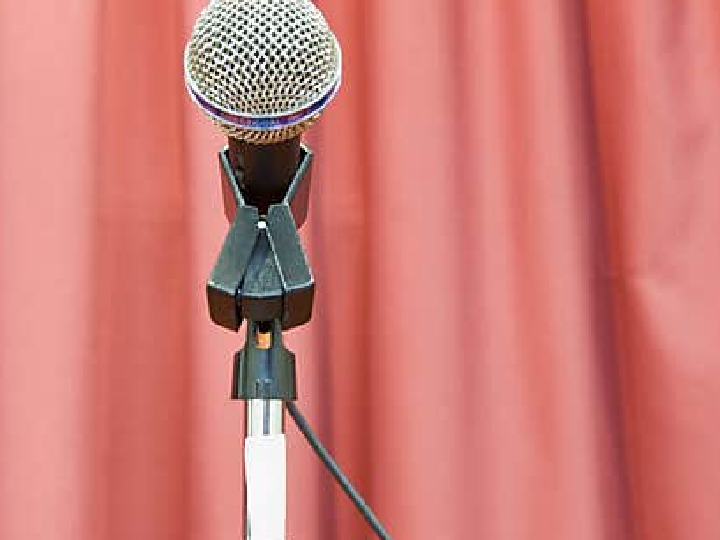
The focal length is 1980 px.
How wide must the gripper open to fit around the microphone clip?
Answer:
3.0 centimeters
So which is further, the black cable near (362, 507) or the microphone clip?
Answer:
the black cable
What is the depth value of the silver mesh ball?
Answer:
65.6 centimeters
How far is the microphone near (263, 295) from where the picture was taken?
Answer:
68.4 centimeters
